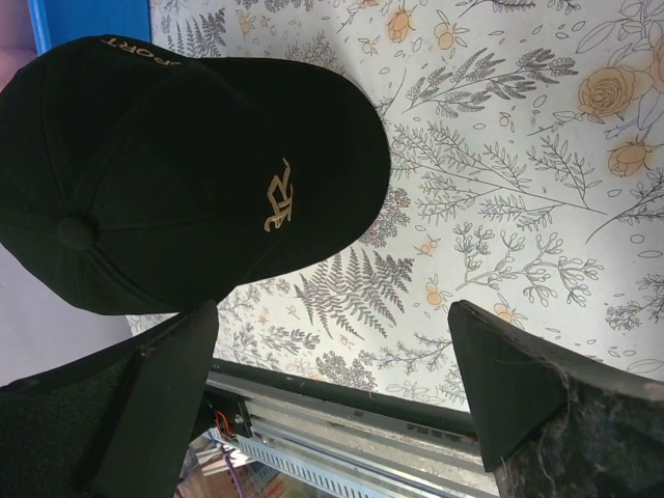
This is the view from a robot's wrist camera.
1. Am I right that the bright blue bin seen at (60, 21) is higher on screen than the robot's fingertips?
Yes.
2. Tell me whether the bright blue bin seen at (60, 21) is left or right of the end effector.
With respect to the fingers, the bright blue bin is located on the left.
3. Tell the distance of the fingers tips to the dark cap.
Measured from the fingertips, the dark cap is 11.0 cm away.
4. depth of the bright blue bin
The estimated depth of the bright blue bin from the camera is 37.9 cm.
